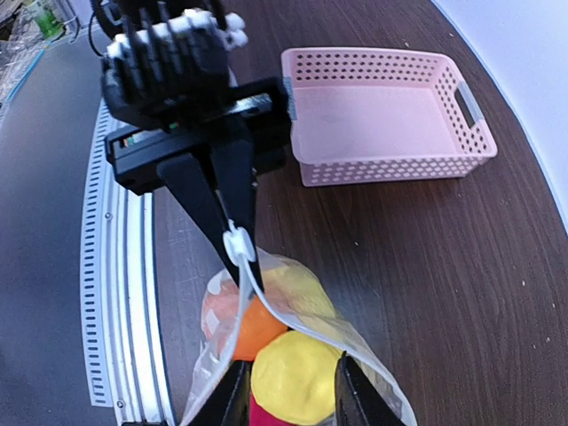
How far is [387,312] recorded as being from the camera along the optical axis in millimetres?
359

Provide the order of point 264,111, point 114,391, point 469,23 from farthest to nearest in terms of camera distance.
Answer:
1. point 469,23
2. point 114,391
3. point 264,111

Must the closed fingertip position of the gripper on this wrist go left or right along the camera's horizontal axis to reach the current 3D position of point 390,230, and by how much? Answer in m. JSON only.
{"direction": "right", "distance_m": 0.138}

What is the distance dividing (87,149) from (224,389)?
52.8 centimetres

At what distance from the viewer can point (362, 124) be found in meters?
0.460

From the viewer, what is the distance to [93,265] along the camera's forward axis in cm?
37.5

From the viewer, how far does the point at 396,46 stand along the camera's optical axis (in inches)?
21.35

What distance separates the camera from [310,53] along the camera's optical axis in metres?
0.420

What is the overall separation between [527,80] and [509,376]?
560 mm

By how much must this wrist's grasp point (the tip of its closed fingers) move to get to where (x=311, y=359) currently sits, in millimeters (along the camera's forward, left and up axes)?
(89, -13, -43)

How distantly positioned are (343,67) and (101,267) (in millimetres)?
487

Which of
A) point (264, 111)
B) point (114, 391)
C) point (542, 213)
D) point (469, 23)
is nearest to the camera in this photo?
point (264, 111)

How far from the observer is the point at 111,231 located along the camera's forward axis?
394 mm

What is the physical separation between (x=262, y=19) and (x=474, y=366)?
757 mm

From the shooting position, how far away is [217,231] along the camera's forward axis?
137mm

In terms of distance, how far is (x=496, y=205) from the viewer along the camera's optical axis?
413mm

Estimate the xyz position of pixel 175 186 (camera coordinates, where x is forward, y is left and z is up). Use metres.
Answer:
(0.135, 0.053, 0.012)

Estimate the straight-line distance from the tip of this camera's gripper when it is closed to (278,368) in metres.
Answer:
0.101

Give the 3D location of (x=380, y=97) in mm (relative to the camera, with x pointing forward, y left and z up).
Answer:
(483, -160, 198)

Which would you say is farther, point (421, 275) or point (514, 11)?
point (514, 11)

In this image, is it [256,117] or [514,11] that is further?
[514,11]

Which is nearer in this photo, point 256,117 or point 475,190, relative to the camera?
point 256,117

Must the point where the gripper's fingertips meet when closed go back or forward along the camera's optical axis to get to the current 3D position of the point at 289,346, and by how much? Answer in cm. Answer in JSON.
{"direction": "forward", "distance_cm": 9.6}

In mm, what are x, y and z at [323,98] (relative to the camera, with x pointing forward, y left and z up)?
(479, -59, 190)

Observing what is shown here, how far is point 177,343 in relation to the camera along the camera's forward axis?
1.129 ft

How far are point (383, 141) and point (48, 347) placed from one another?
620 mm

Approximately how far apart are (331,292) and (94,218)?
36.8cm
